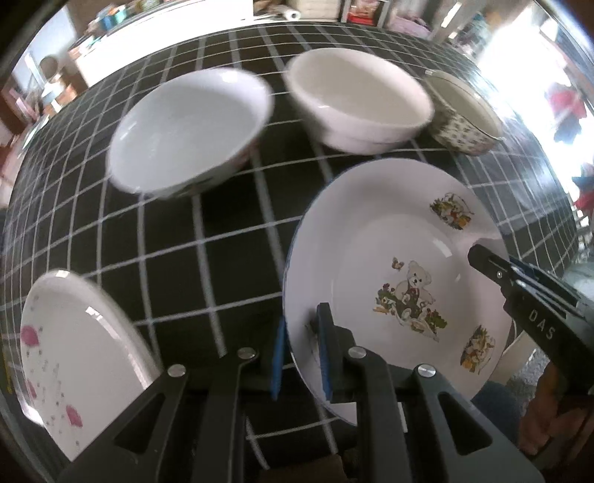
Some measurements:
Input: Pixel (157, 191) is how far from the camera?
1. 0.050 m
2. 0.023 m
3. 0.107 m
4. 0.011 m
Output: 3. 0.107 m
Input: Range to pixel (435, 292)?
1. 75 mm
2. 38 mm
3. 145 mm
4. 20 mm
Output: 3. 145 mm
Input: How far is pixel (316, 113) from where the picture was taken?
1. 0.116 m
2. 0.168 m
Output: 1. 0.116 m
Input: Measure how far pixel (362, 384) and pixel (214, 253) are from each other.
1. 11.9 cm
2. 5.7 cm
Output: 1. 11.9 cm
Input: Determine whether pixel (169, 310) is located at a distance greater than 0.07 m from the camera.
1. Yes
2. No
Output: 1. Yes
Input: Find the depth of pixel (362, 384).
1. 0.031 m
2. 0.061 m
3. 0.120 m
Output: 2. 0.061 m
